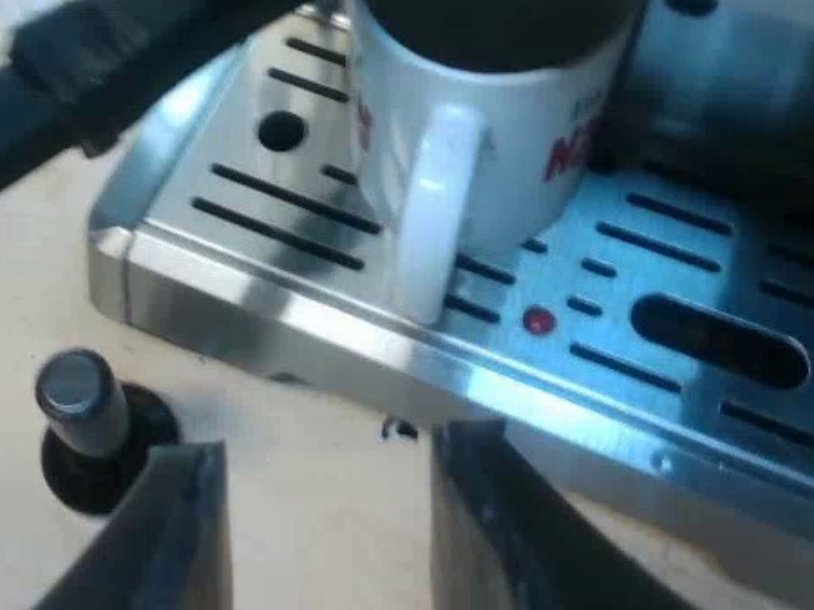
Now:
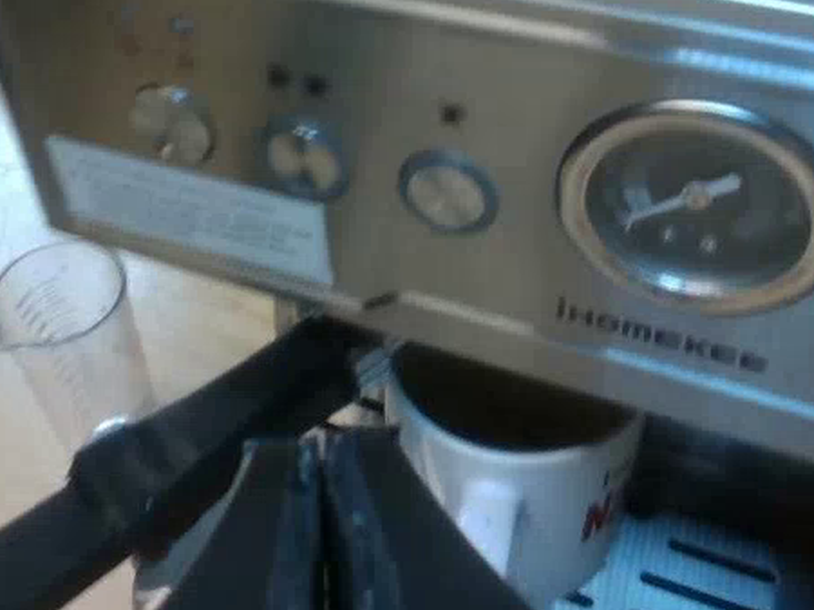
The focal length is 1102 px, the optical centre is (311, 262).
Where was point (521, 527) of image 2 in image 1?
[484, 160]
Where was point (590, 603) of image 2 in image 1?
[544, 250]
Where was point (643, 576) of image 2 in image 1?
[599, 227]
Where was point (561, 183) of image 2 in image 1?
out of view
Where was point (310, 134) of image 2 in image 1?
out of view
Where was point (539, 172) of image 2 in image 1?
out of view
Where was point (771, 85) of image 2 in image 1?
out of view
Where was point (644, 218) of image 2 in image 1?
out of view
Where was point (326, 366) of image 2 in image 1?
out of view
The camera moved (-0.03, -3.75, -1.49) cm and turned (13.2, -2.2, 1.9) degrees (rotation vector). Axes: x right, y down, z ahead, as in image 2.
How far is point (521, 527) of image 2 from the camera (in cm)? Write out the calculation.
Match in image 1: (484, 160)
Lens distortion: small
Corrected for the turn = (484, 160) rotated by (-13.2, 2.2, -1.9) degrees = (529, 409)
Shift in y = 409 - 527 = -118 px
Pixels from centre = 409 - 262 = 147 px
Depth = (focal length × move down - pixels from centre × move ahead) / shift = (1102 × (-3.75) - 147 × (-1.49)) / (-118) = (-4132.5 - (-219.03)) / (-118) = -3913.47 / (-118) = 33.2 cm
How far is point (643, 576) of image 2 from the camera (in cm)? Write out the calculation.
Match in image 1: (599, 227)
Lens distortion: small
Corrected for the turn = (599, 227) rotated by (-13.2, 2.2, -1.9) degrees = (654, 474)
Shift in y = 474 - 576 = -102 px
Pixels from centre = 474 - 262 = 212 px
Depth = (focal length × move down - pixels from centre × move ahead) / shift = (1102 × (-3.75) - 212 × (-1.49)) / (-102) = (-4132.5 - (-315.88)) / (-102) = -3816.62 / (-102) = 37.4 cm
